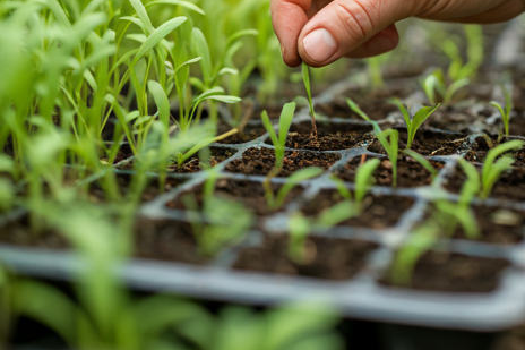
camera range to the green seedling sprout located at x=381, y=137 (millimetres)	381
